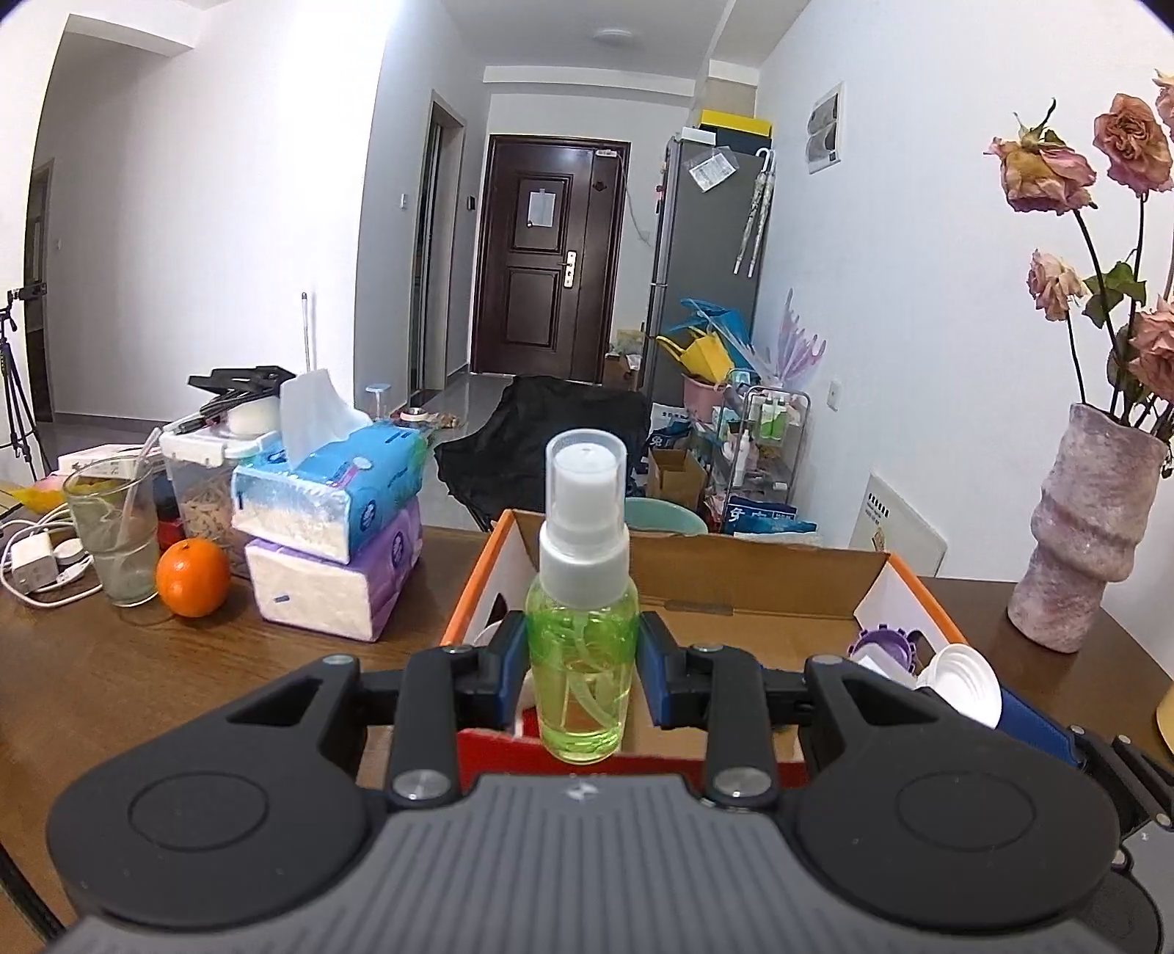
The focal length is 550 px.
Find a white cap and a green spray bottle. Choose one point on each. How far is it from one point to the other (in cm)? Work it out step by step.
White cap: at (585, 534), depth ≈ 11.7 cm
Green spray bottle: at (580, 601), depth ≈ 12.3 cm
Offset in the image plane ≈ 1.6 cm
Depth offset = 12.3 − 11.7 = 0.6 cm
Straight-line distance = √(offset in the image plane² + depth offset²) = √(1.6² + 0.6²) = 1.7 cm
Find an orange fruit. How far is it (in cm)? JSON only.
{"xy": [193, 574], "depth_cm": 32.6}
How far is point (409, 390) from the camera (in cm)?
336.7
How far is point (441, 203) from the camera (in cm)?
345.7
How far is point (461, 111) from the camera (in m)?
3.186
